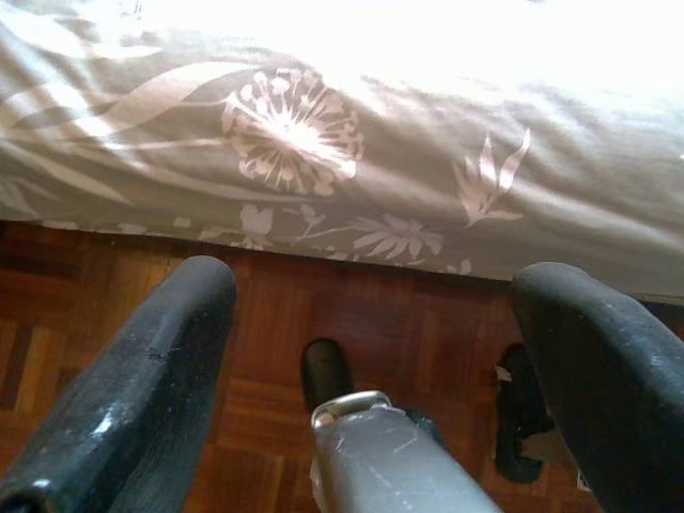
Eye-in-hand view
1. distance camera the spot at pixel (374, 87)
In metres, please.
0.262 m
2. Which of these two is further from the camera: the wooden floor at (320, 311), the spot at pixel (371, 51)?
the wooden floor at (320, 311)
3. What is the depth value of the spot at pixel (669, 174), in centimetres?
26.8 cm
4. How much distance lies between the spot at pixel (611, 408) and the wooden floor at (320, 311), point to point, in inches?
24.2 in
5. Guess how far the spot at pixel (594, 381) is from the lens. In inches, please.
2.8 in
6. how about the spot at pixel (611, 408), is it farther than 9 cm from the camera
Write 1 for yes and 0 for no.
0
